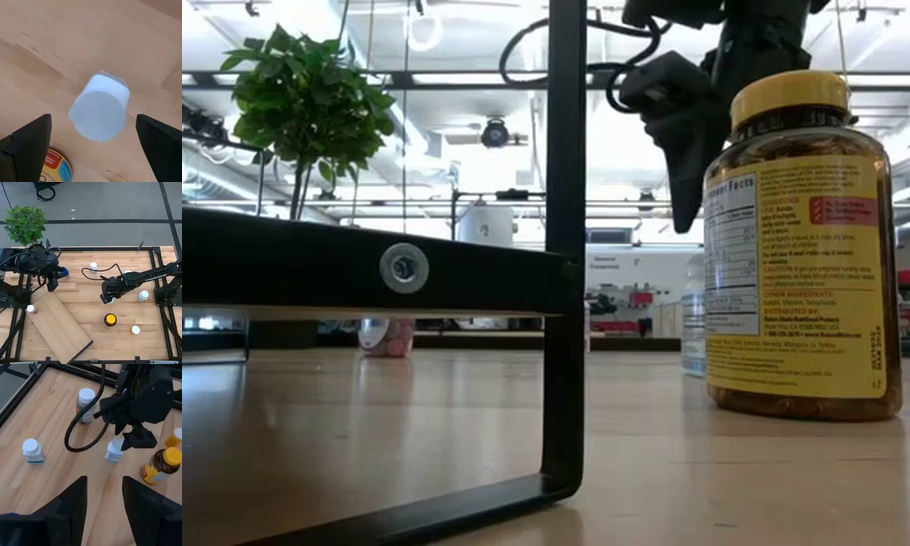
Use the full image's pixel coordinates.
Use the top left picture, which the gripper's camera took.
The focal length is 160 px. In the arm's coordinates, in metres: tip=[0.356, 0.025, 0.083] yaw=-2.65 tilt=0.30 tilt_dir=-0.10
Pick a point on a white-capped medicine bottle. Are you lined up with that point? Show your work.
White-capped medicine bottle: pixel (99, 113)
Spot straight below the gripper: (97, 116)
Offset right in the image ≈ 0.001 m
Offset up in the image ≈ 0.003 m
Image right, in the arm's axes = (cos(yaw), sin(yaw)) = (cos(-2.65), sin(-2.65)) = (-0.882, -0.472)
Image up, in the arm's axes = (-sin(yaw), cos(yaw)) = (0.472, -0.882)
Move = offset right × image right + offset up × image up = 0.001 × (-0.882, -0.472) + 0.003 × (0.472, -0.882) = (0.001, -0.003) m
Goal = tip + move = (0.356, 0.025) + (0.001, -0.003) = (0.357, 0.022) m
Length of the move = √(0.001² + (-0.003)²) = 0.003 m
Lined up (within 0.02 m)? 0.003 < 0.02, so yes
